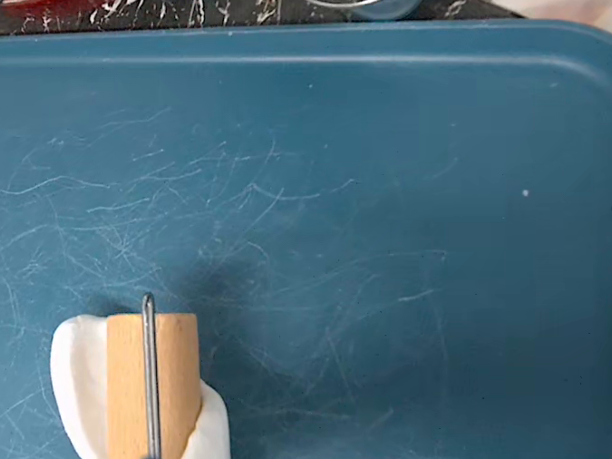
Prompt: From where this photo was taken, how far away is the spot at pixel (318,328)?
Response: 22.0 cm

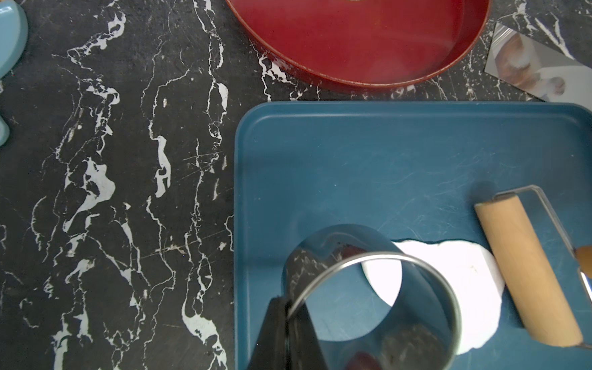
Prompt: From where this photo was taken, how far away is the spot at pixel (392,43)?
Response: 24.8 cm

